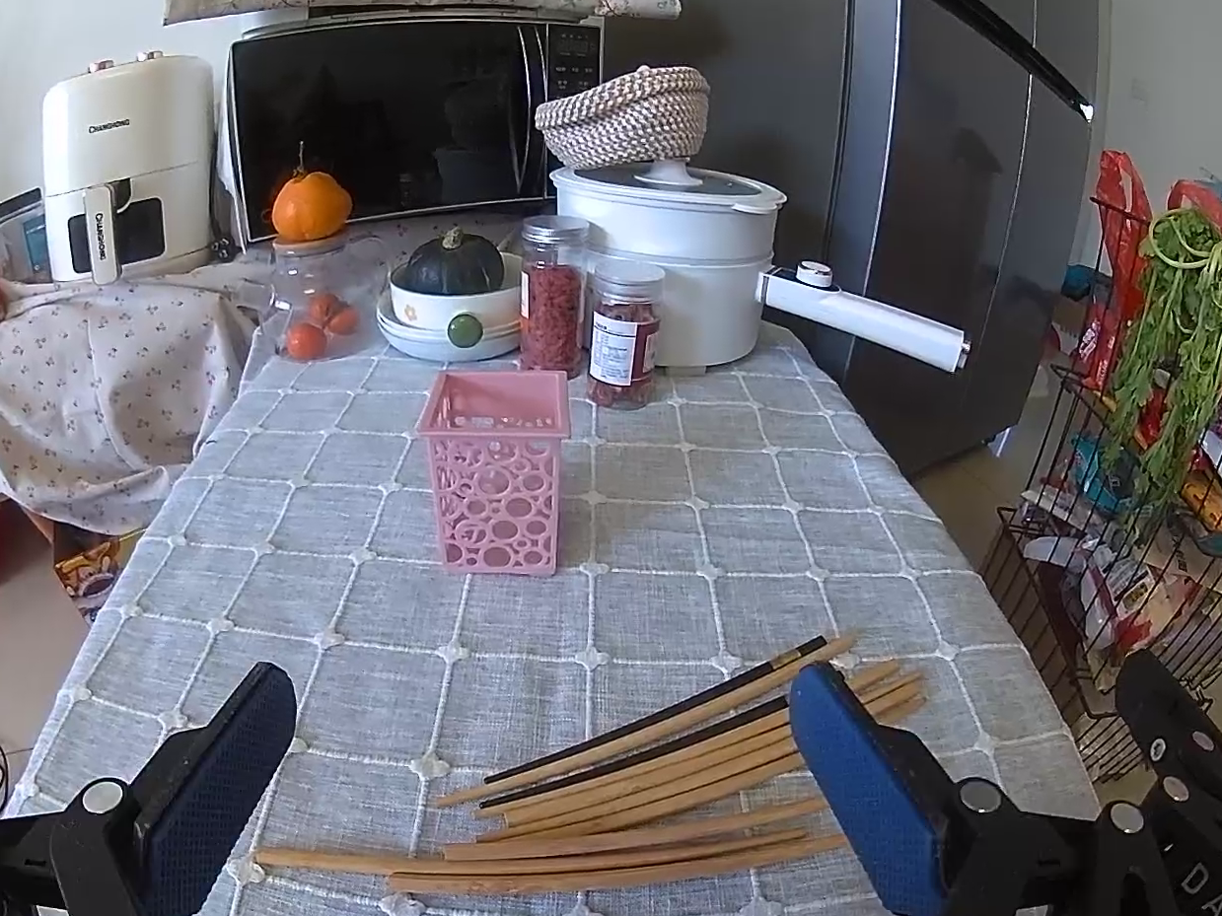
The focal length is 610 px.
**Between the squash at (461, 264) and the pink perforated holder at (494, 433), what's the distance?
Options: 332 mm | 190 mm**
332 mm

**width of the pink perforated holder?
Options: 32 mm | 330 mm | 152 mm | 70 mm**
70 mm

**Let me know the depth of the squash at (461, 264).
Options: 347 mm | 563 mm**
563 mm

